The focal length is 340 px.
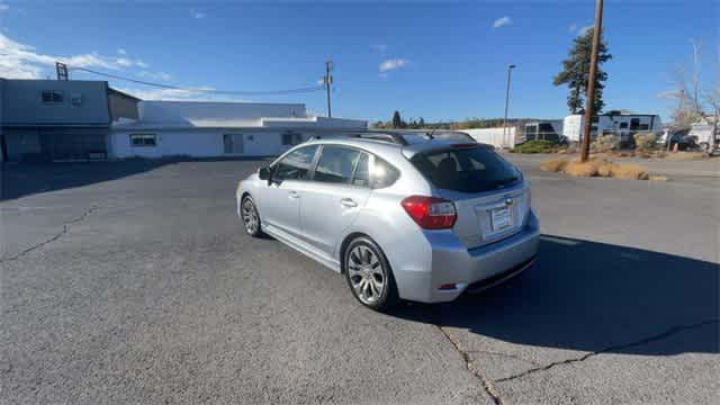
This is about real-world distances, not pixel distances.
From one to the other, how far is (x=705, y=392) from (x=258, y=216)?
4.96 meters

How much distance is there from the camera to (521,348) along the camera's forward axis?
2.66 m

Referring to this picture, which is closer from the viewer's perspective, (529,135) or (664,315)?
(664,315)

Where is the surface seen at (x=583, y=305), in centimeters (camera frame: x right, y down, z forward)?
(219, 101, 331)

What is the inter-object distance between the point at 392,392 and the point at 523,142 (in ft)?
145

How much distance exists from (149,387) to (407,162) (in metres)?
2.54

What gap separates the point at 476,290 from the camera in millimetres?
2904

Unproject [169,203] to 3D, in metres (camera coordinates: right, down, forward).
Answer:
(-5.04, 0.01, 8.91)

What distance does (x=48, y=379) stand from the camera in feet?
7.54

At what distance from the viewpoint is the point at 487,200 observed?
2961 millimetres

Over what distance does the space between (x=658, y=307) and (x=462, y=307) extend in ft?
6.18

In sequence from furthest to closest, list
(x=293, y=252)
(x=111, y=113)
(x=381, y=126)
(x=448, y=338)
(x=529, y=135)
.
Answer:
1. (x=381, y=126)
2. (x=529, y=135)
3. (x=111, y=113)
4. (x=293, y=252)
5. (x=448, y=338)

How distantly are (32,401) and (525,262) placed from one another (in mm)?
3939

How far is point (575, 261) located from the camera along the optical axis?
447 centimetres

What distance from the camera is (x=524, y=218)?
342 cm

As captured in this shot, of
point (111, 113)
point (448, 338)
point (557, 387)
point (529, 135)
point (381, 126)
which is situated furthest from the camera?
point (381, 126)

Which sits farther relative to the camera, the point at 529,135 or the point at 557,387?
the point at 529,135

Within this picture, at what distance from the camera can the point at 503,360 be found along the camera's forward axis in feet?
8.27

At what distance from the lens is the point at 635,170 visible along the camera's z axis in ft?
44.1

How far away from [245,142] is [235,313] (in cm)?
3143

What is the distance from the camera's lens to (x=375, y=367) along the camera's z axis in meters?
2.45

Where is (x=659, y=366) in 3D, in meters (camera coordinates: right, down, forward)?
(2.16, 1.18, 2.43)
